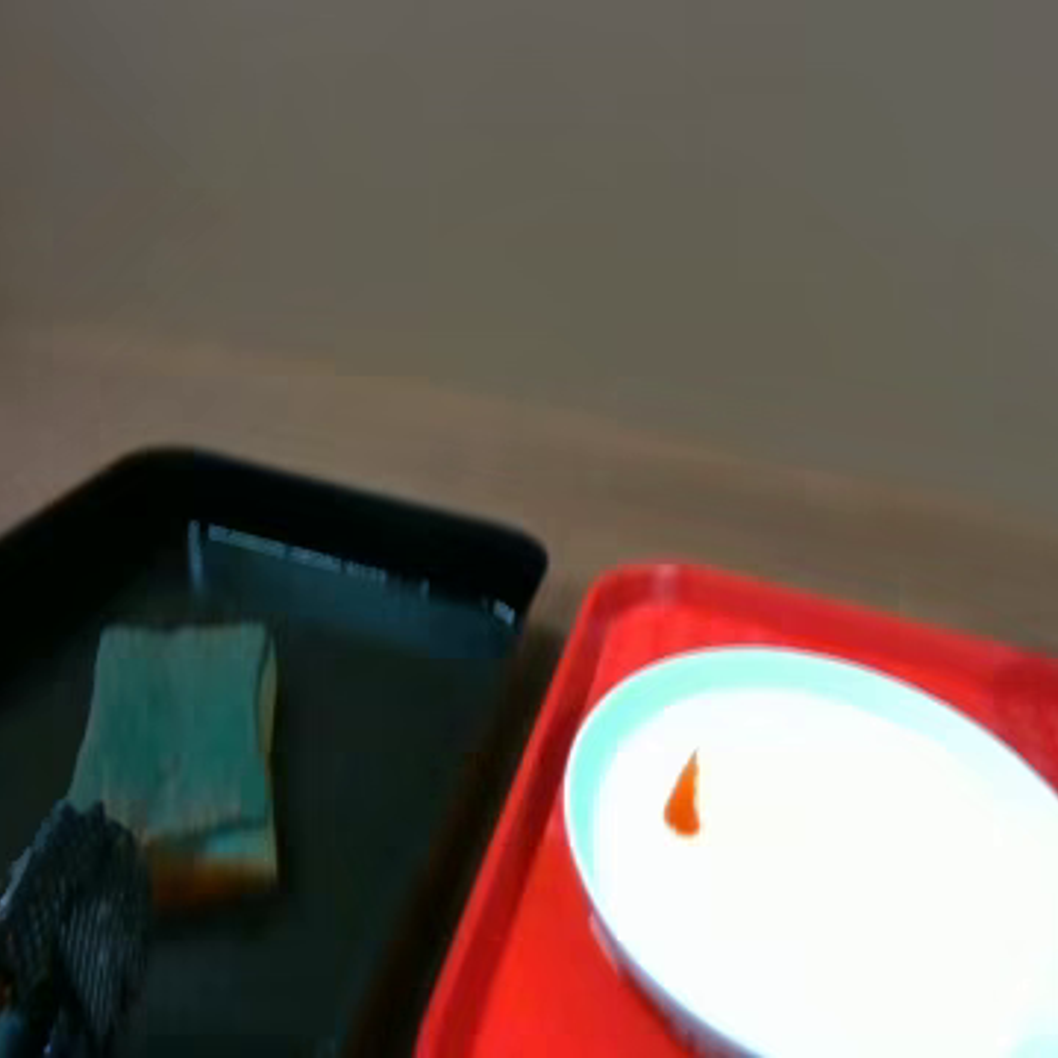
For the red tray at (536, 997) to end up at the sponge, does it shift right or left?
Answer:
Left
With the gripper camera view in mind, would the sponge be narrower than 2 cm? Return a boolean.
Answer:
False
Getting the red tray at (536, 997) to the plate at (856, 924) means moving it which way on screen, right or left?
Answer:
Right
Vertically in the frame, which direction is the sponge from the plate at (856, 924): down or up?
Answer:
Up
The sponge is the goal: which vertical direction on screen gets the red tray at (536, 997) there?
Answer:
Up
